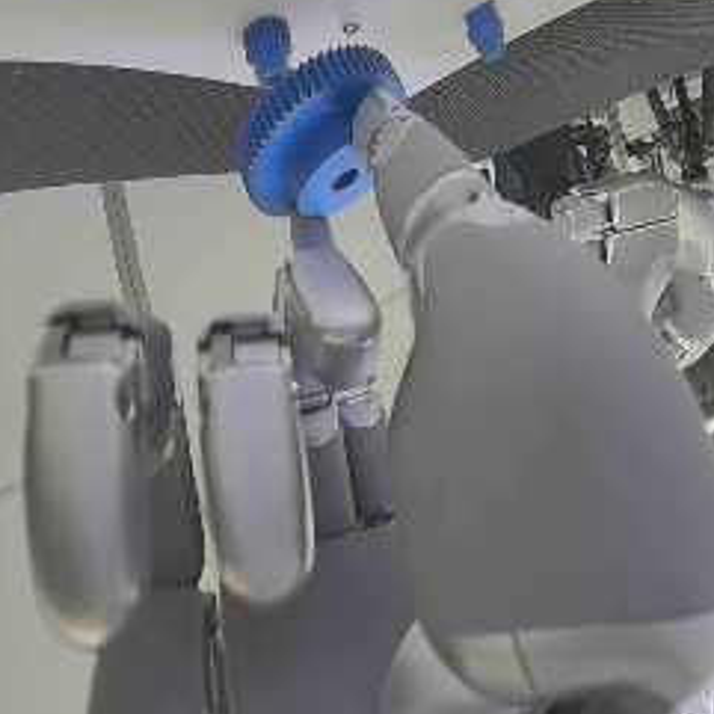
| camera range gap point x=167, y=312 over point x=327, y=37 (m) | 0.810 |
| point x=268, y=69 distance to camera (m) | 0.159 |
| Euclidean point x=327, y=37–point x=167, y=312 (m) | 0.939 |
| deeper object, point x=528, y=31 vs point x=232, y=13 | point x=528, y=31 |
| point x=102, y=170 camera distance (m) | 0.244 |
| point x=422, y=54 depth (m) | 0.229 |
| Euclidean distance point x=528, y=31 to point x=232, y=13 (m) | 0.205 |
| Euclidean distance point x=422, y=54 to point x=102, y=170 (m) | 0.231 |
